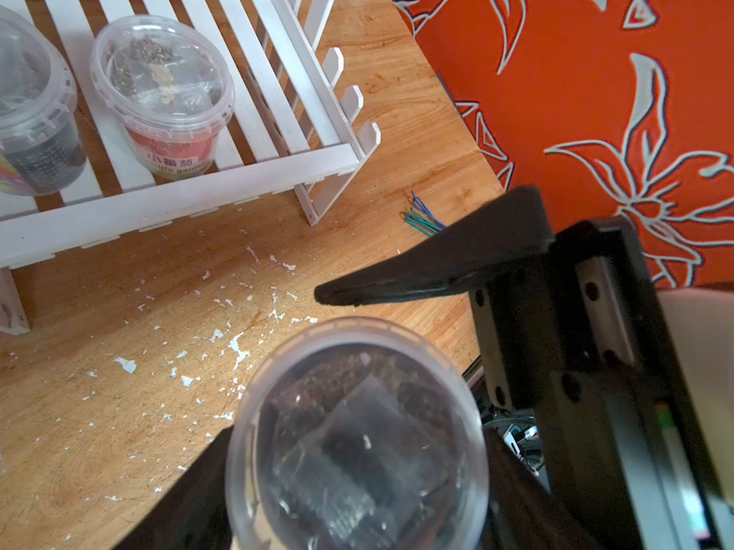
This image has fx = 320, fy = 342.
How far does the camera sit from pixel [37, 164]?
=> 15.8 cm.
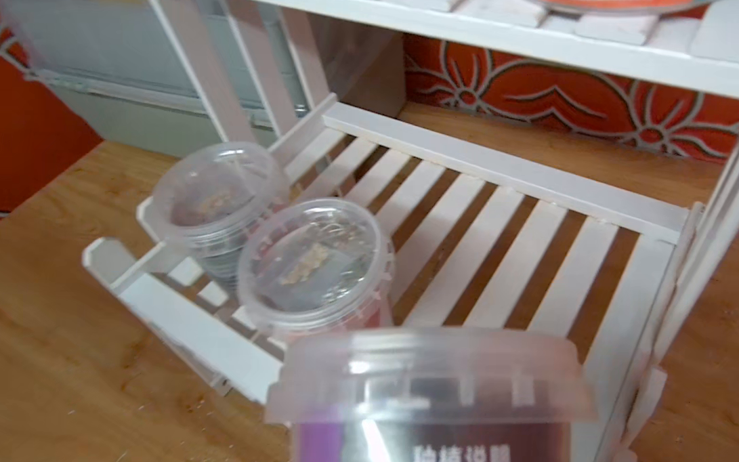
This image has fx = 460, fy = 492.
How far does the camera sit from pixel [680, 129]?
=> 46.9 cm.
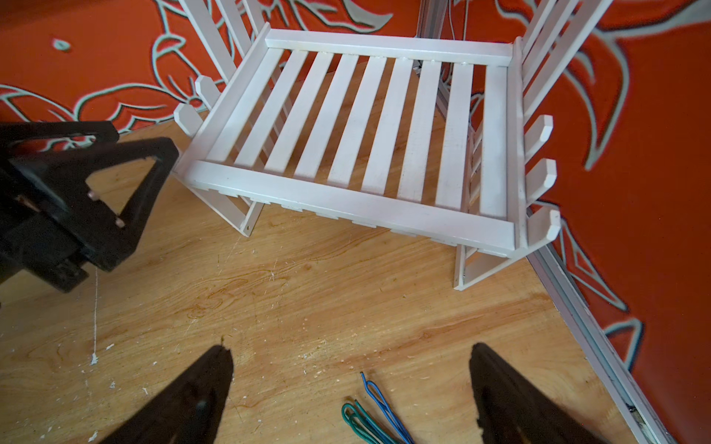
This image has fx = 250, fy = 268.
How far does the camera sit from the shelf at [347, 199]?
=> 19.5 cm.
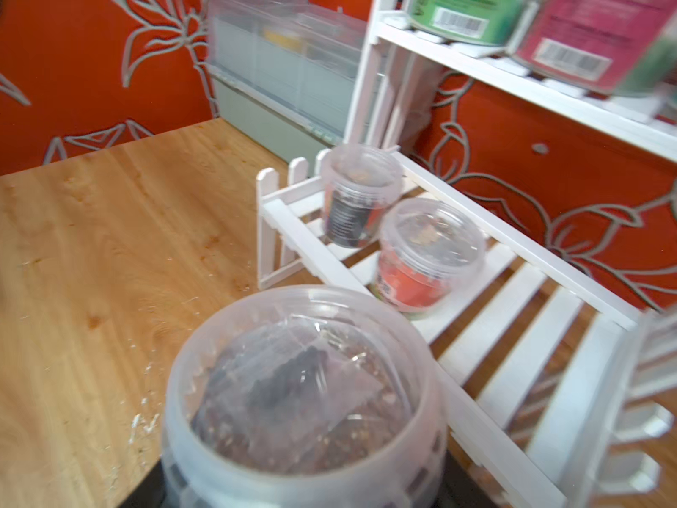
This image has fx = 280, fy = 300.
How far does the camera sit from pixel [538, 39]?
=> 17.8 cm.
